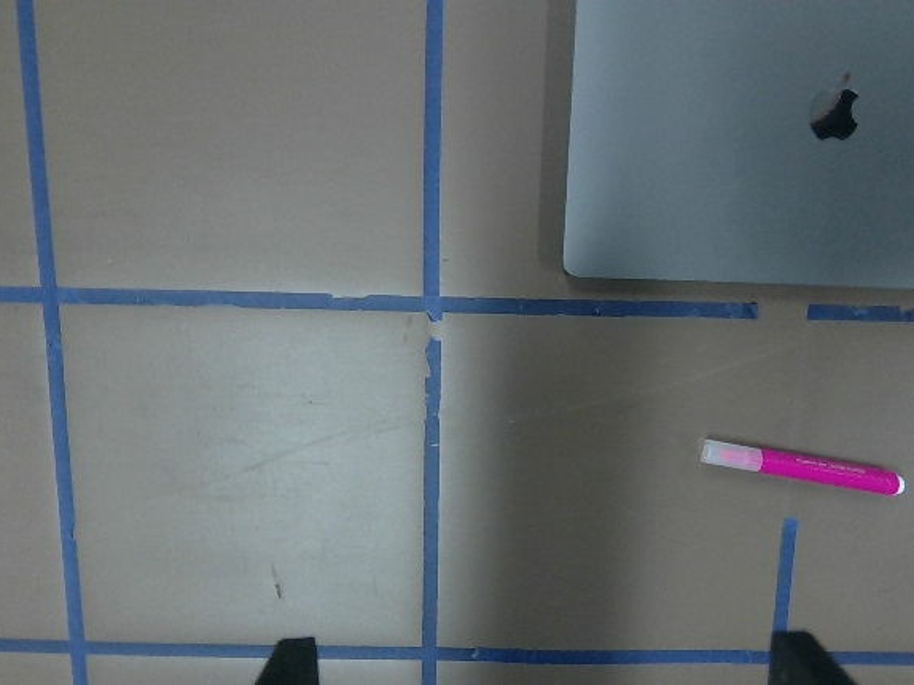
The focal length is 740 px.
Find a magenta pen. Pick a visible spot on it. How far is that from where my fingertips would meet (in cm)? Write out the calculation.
Where the fingertips would meet: at (539, 650), depth ≈ 16.0 cm
Magenta pen: at (730, 454), depth ≈ 48.4 cm
Forward = object depth - fingertip depth = 48.4 - 16.0 = 32.4 cm
Right of the fingertips ≈ 15.0 cm
Down from the fingertips ≈ -1.2 cm
Total distance = sqrt(forward^2 + right^2 + down^2) = sqrt(32.4^2 + 15.0^2 + (-1.2)^2) = 35.7 cm
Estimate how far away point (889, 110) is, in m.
0.444
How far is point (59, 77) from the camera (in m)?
0.444
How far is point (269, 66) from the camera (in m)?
0.444
